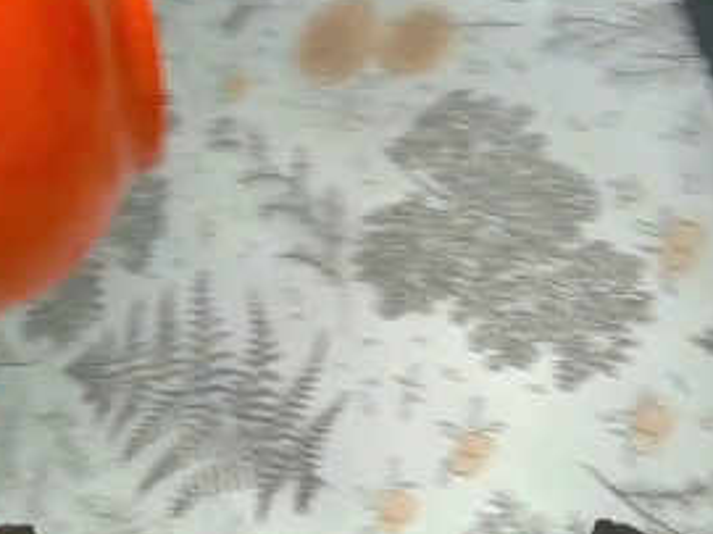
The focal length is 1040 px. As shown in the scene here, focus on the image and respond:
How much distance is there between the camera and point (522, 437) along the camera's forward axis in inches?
13.51

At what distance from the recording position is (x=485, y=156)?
0.387 m

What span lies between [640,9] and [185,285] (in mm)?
210

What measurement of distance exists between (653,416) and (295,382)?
14.0 centimetres

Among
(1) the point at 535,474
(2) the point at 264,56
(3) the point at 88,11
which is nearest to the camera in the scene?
(3) the point at 88,11

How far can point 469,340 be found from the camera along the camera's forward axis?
0.365m

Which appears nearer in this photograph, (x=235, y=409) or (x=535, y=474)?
(x=535, y=474)

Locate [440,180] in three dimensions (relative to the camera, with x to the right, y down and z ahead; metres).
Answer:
(0.031, -0.031, 0.394)

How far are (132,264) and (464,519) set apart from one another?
0.206 meters

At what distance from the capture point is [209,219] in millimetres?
453

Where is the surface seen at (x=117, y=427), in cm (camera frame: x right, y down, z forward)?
(-10.5, 7.0, 44.5)

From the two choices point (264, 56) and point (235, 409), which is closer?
point (235, 409)

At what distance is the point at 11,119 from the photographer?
0.193 meters

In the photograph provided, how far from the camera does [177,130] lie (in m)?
0.481

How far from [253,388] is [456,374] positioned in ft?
0.296

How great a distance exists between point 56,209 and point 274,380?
20.7 centimetres

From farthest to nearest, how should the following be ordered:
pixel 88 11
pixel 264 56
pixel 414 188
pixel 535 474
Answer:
pixel 264 56 > pixel 414 188 > pixel 535 474 > pixel 88 11

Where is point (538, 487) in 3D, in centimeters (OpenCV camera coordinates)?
(5.9, 7.3, 33.4)

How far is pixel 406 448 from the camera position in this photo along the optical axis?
36.5cm

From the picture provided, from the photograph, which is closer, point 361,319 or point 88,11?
point 88,11

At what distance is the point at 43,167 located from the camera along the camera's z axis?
0.201 meters

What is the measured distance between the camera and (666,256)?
33.7 centimetres

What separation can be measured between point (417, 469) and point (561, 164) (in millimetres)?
117
